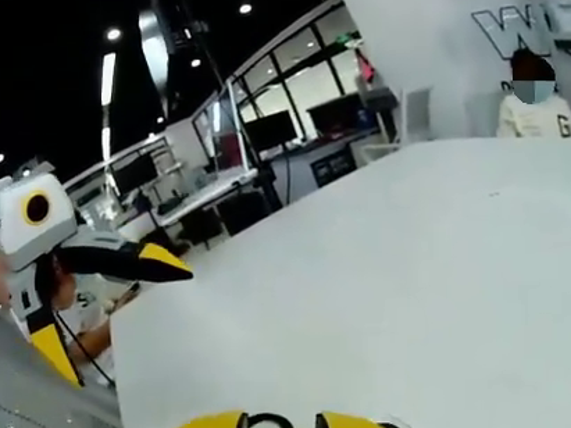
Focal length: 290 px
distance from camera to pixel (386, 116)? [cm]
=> 220.2 centimeters
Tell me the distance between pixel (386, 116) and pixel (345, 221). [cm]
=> 202.6 centimeters
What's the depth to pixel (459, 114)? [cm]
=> 172.1 centimeters
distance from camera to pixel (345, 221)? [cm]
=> 49.3 centimeters
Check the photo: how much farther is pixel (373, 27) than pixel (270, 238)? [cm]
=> 145.2 centimeters
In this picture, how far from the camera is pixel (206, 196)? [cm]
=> 66.2 centimeters
